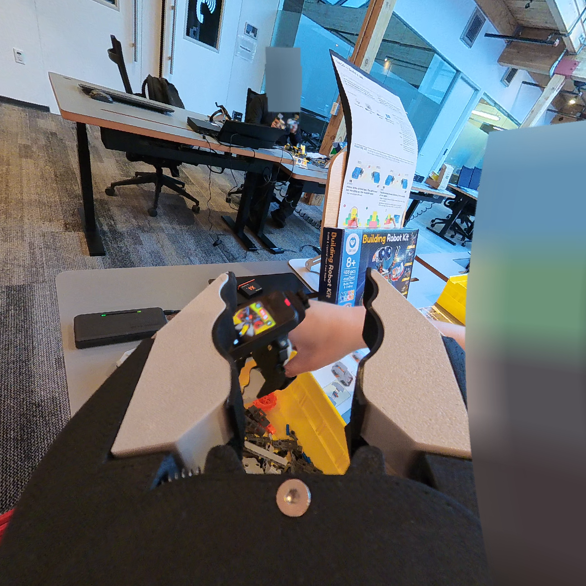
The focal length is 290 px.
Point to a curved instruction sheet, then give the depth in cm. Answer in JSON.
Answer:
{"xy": [375, 141], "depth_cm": 66.6}

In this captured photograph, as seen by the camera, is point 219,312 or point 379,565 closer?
point 379,565

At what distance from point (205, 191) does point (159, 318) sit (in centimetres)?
279.8

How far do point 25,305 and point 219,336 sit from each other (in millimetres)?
1678

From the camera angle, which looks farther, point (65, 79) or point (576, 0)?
point (576, 0)

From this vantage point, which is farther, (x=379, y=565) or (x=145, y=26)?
(x=145, y=26)

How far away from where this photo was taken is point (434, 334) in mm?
90

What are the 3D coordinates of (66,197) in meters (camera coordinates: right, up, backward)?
(-1.592, 0.666, -2.093)

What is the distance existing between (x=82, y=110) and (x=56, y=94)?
0.206m

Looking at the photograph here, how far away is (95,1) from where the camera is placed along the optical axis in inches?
120.80

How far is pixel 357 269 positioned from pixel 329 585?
619 millimetres

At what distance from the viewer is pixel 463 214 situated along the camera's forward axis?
490.7 cm

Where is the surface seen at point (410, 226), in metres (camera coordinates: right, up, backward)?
(1.911, 1.067, -4.571)

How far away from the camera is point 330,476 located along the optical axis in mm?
52

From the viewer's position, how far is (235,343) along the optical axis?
25.9cm

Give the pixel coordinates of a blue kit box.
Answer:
[371,263]

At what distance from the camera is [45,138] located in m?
2.802

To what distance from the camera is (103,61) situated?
3.361m

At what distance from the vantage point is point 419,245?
13.043 ft
